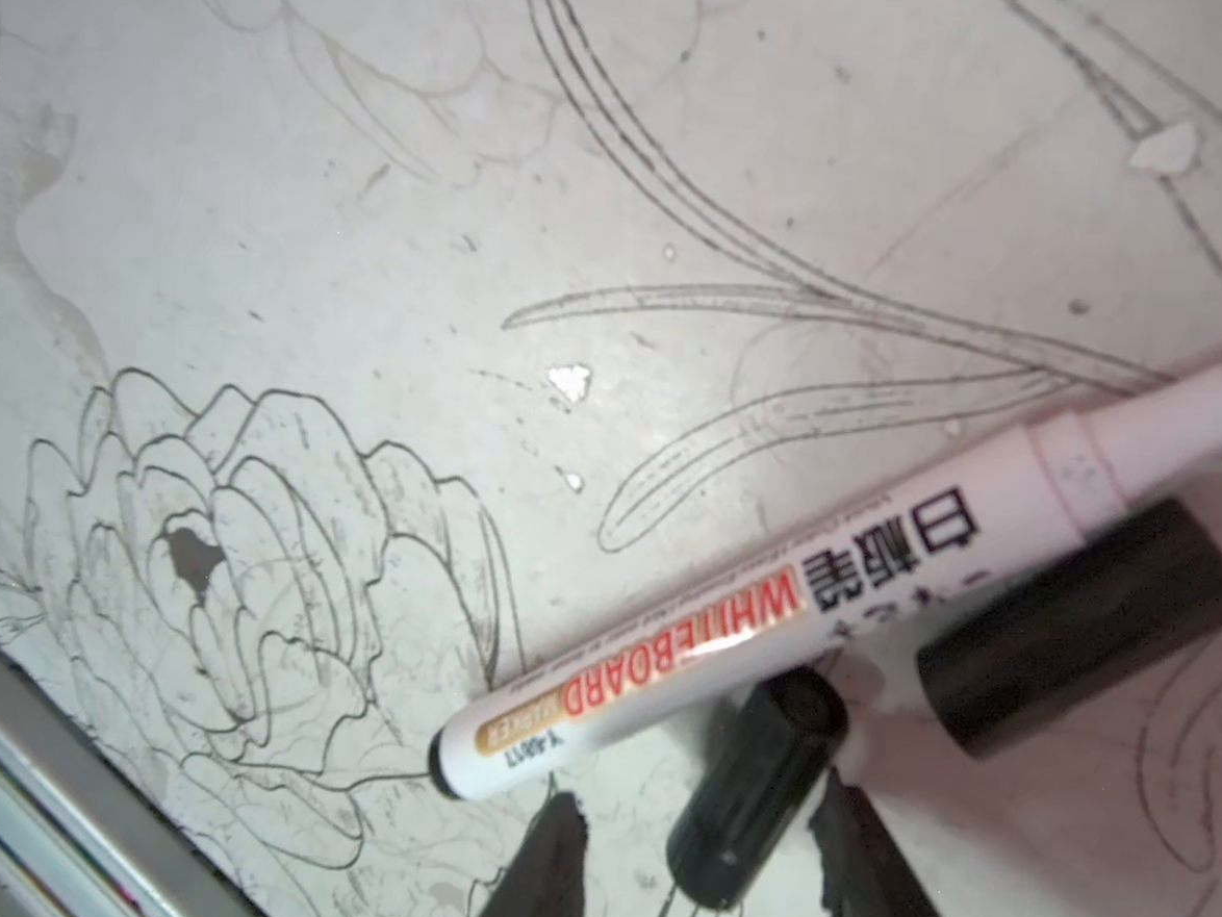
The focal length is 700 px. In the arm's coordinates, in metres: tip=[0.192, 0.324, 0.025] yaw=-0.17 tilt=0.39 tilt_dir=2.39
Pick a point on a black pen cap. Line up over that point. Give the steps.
Black pen cap: pixel (1146, 589)
Going straight down, the gripper lands at: (705, 801)
Gap right in the image ≈ 0.050 m
Gap up in the image ≈ 0.038 m
Image right, in the arm's axes = (cos(yaw), sin(yaw)) = (cos(-0.17), sin(-0.17)) = (0.986, -0.169)
Image up, in the arm's axes = (-sin(yaw), cos(yaw)) = (0.169, 0.986)
Move = gap right × image right + gap up × image up = 0.050 × (0.986, -0.169) + 0.038 × (0.169, 0.986) = (0.056, 0.029) m
Goal = tip + move = (0.192, 0.324) + (0.056, 0.029) = (0.248, 0.353) m
Length of the move = √(0.056² + 0.029²) = 0.063 m
Lined up before moving (within 0.02 m)? 0.063 ≥ 0.02, so no
